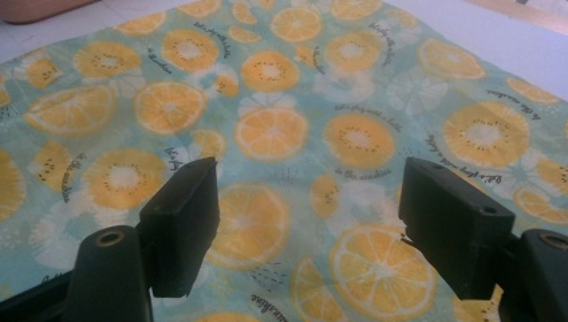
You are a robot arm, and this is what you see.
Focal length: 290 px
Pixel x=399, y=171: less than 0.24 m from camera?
yes

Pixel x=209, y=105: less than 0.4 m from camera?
yes

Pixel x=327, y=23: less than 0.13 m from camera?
no

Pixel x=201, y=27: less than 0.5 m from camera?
yes

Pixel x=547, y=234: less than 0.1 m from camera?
yes

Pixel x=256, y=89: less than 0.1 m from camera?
no

